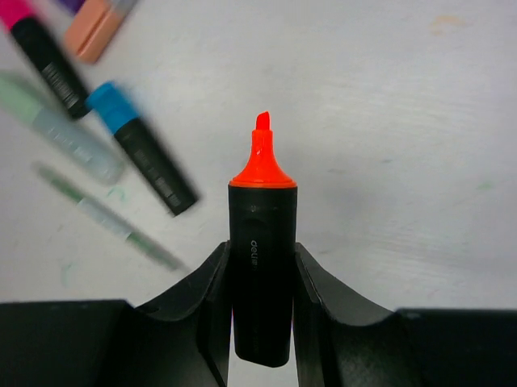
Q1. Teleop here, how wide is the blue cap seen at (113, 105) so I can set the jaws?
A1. 32 mm

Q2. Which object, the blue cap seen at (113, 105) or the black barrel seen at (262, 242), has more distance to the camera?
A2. the blue cap

